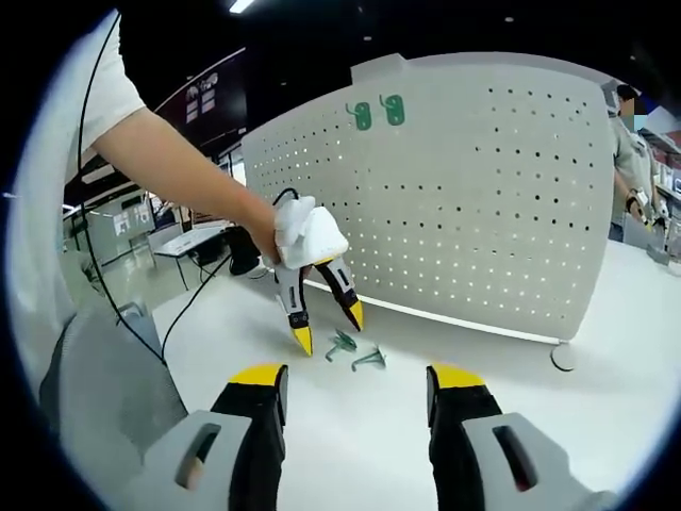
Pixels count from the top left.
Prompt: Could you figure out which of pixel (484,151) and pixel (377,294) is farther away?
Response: Pixel (377,294).

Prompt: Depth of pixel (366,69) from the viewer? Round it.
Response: 217 centimetres.

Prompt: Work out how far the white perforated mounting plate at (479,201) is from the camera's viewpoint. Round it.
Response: 24 centimetres.

